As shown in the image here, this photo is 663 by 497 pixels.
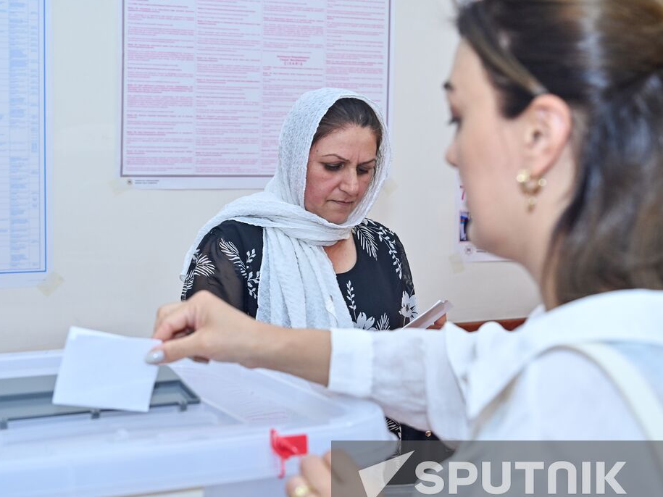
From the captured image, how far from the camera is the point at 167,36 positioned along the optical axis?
2.04 metres

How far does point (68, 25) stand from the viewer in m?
1.93

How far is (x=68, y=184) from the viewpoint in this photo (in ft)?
6.45

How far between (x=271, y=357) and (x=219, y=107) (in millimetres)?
1111

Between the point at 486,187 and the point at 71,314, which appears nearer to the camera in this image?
the point at 486,187

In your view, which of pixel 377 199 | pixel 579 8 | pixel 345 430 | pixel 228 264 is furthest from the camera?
pixel 377 199

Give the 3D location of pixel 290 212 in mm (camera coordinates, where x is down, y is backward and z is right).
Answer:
(-74, -1919, -84)

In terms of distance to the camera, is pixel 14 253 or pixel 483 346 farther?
pixel 14 253

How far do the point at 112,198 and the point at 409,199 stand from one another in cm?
75

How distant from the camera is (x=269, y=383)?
1.18 metres

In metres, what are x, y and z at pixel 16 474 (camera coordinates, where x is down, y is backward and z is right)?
(0.20, -0.82, -0.28)

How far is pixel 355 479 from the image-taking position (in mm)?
826

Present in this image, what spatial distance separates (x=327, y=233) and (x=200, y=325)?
2.85ft

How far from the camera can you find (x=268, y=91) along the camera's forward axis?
7.09 ft

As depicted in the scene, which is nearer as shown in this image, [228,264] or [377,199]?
[228,264]

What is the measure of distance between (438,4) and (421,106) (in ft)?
0.83

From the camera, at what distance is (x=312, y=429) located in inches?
38.7

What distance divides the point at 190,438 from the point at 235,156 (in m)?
1.29

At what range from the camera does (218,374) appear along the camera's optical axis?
121 cm

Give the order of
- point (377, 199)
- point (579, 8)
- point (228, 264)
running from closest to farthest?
1. point (579, 8)
2. point (228, 264)
3. point (377, 199)

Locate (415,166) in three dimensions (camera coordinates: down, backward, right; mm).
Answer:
(-207, -2353, 211)

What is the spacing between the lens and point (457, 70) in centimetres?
88

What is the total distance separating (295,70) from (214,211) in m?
0.39
